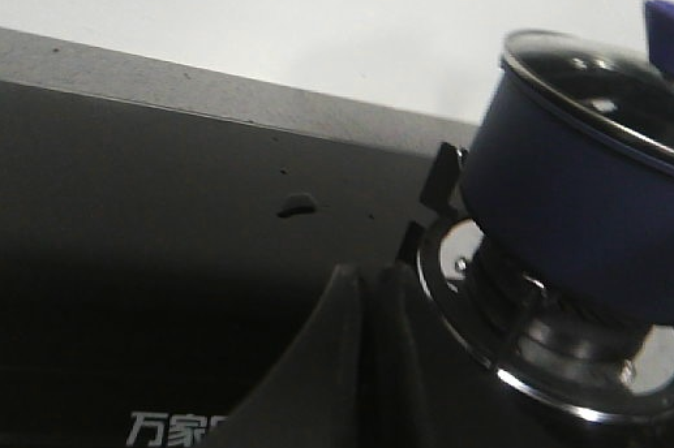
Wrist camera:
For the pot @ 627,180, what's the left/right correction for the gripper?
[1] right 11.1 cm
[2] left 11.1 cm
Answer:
1
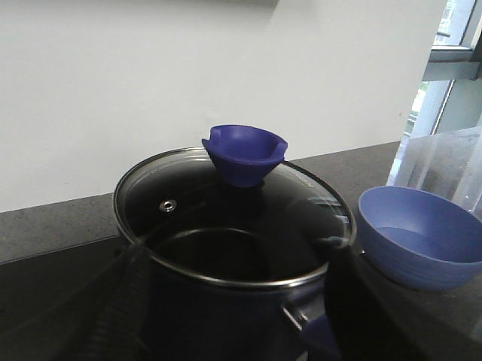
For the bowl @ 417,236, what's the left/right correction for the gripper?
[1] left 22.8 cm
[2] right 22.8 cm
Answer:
2
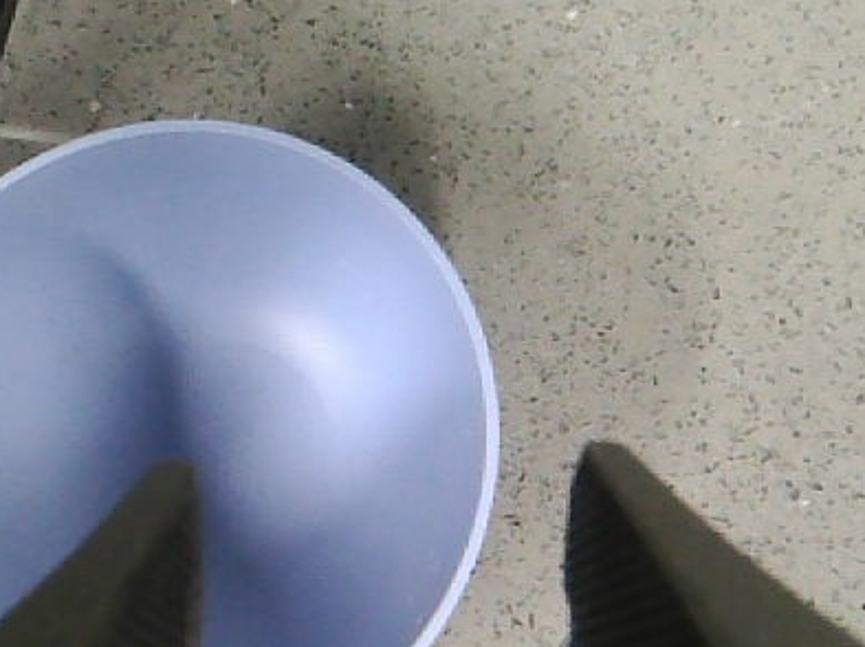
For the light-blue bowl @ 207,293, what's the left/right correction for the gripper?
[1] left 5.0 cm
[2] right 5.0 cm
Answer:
1
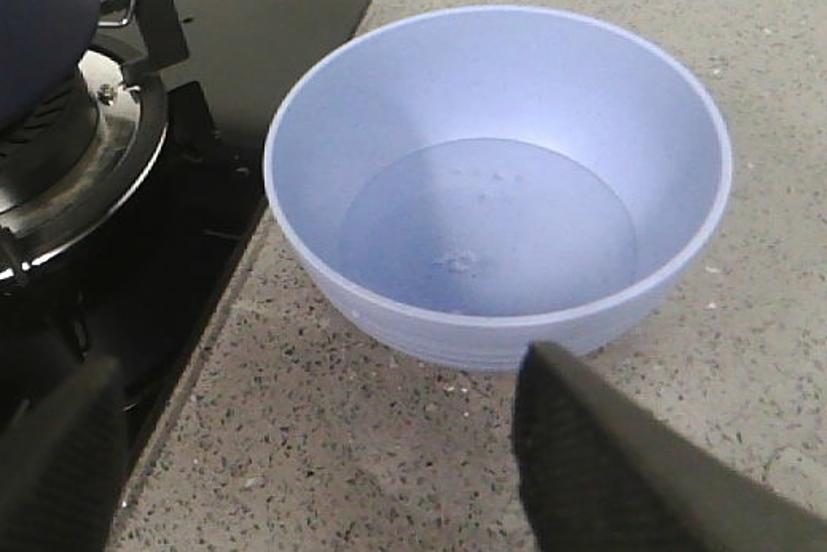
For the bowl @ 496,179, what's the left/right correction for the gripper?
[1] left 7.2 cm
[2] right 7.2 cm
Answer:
2
